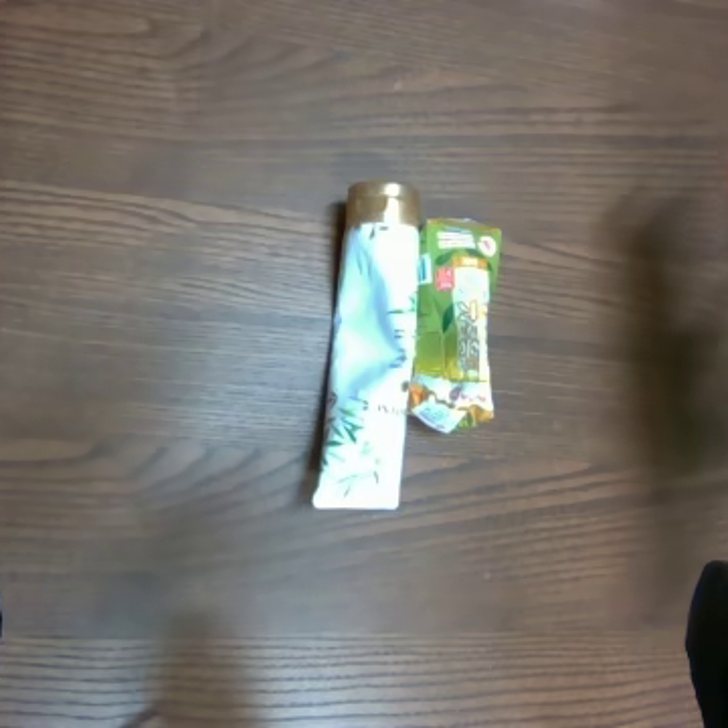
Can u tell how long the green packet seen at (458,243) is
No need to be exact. 139 millimetres.
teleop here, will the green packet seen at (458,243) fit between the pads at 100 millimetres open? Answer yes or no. Yes.
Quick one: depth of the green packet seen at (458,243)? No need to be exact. 431 millimetres.
